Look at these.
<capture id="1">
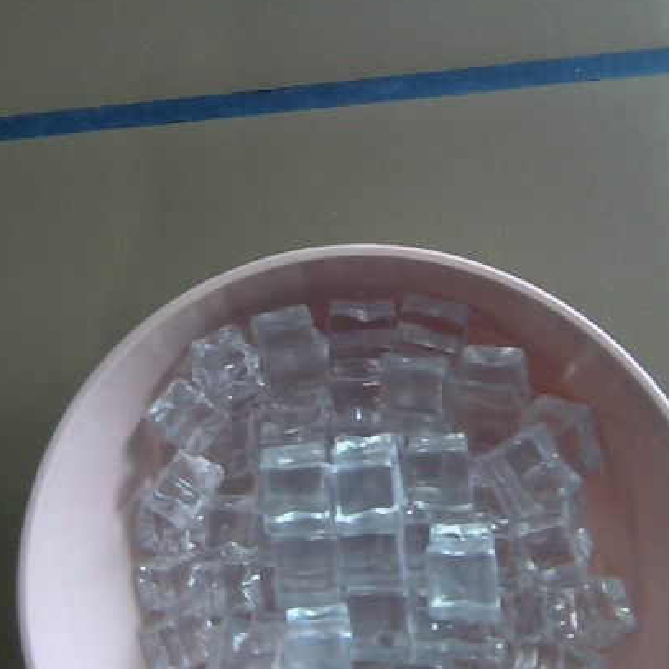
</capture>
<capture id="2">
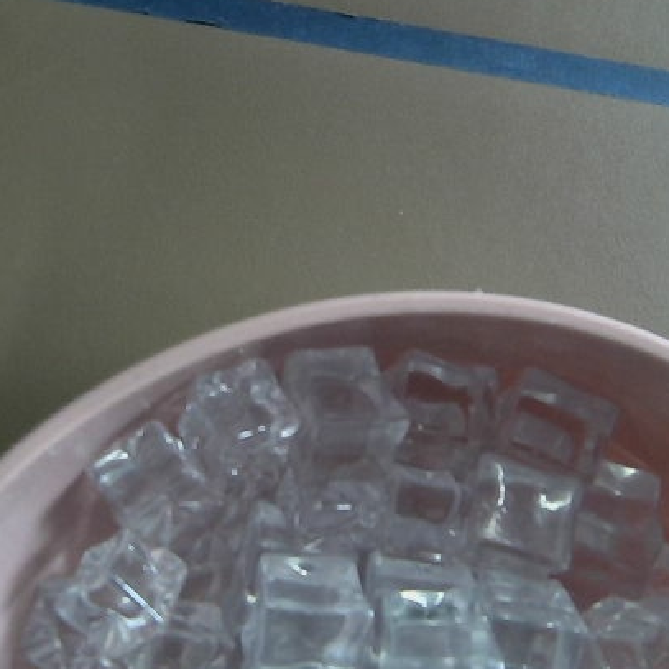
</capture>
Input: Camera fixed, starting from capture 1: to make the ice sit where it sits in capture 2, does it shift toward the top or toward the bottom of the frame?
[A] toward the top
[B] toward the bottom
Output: [A] toward the top
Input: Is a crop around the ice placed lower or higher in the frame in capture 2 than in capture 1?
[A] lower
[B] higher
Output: [B] higher
